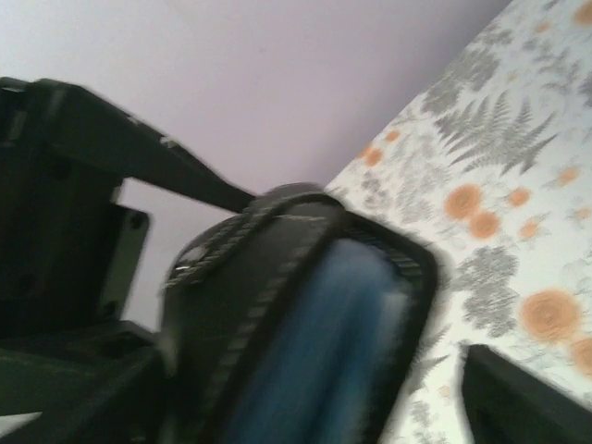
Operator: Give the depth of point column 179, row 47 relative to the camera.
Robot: roughly 496 mm
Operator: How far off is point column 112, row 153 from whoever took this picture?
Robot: roughly 121 mm
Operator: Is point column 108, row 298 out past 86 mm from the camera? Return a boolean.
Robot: true
